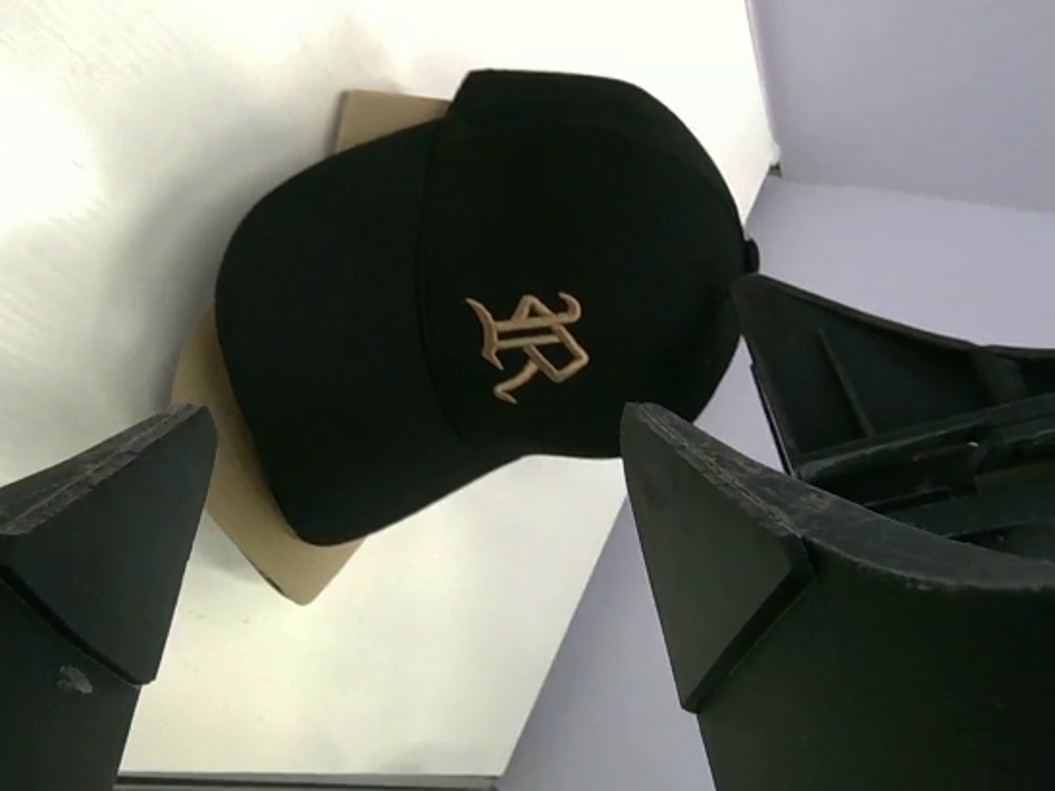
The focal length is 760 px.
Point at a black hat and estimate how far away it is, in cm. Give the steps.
Location: (449, 301)
Edge pixels: (230, 373), (732, 199)
Span in the image = √((732 - 230)² + (373 - 199)²) = 531 px
True span ≈ 19.9 cm
Distance from the camera = focal length · true span / span in the image = 760 · 19.9 / 531 = 28.5 cm
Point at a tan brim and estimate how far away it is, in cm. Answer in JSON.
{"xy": [299, 568], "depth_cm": 31.3}
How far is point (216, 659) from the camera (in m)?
0.37
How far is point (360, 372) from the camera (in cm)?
28.4
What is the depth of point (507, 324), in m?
0.28
